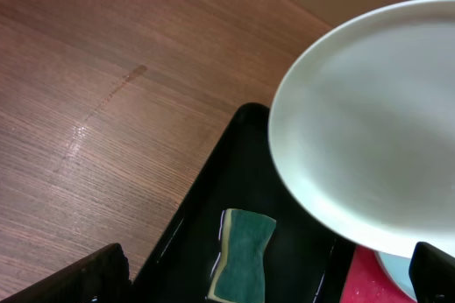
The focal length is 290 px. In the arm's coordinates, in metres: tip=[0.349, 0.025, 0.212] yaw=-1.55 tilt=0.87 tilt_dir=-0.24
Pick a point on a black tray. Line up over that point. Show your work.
Black tray: pixel (189, 219)
Spot straight below the gripper: (204, 266)
Error right in the picture ≈ -0.020 m
Error up in the picture ≈ 0.046 m
Picture right, in the arm's axes = (cos(yaw), sin(yaw)) = (cos(-1.55), sin(-1.55)) = (0.021, -1.000)
Picture up, in the arm's axes = (-sin(yaw), cos(yaw)) = (1.000, 0.021)
Move = error right * picture right + error up * picture up = -0.020 * (0.021, -1.000) + 0.046 * (1.000, 0.021) = (0.046, 0.021) m
New position = tip + move = (0.349, 0.025) + (0.046, 0.021) = (0.395, 0.046) m
Length of the move = sqrt(0.046^2 + 0.021^2) = 0.051 m
Lined up already (within 0.02 m)? 0.051 >= 0.02, so no
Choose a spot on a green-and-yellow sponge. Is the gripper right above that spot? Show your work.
Green-and-yellow sponge: pixel (243, 258)
Spot straight below the gripper: (204, 266)
Error right in the picture ≈ 0.036 m
Error up in the picture ≈ 0.007 m
Picture right, in the arm's axes = (cos(yaw), sin(yaw)) = (cos(-1.55), sin(-1.55)) = (0.021, -1.000)
Picture up, in the arm's axes = (-sin(yaw), cos(yaw)) = (1.000, 0.021)
Move = error right * picture right + error up * picture up = 0.036 * (0.021, -1.000) + 0.007 * (1.000, 0.021) = (0.008, -0.036) m
New position = tip + move = (0.349, 0.025) + (0.008, -0.036) = (0.357, -0.011) m
Length of the move = sqrt(0.008^2 + (-0.036)^2) = 0.037 m
Lined up (within 0.02 m)? 0.037 >= 0.02, so no
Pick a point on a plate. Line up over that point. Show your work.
Plate: pixel (409, 141)
Spot straight below the gripper: (204, 266)
Error right in the picture ≈ 0.112 m
Error up in the picture ≈ 0.078 m
Picture right, in the arm's axes = (cos(yaw), sin(yaw)) = (cos(-1.55), sin(-1.55)) = (0.021, -1.000)
Picture up, in the arm's axes = (-sin(yaw), cos(yaw)) = (1.000, 0.021)
Move = error right * picture right + error up * picture up = 0.112 * (0.021, -1.000) + 0.078 * (1.000, 0.021) = (0.080, -0.110) m
New position = tip + move = (0.349, 0.025) + (0.080, -0.110) = (0.429, -0.085) m
Length of the move = sqrt(0.080^2 + (-0.110)^2) = 0.136 m
Lined up already (within 0.02 m)? 0.136 >= 0.02, so no
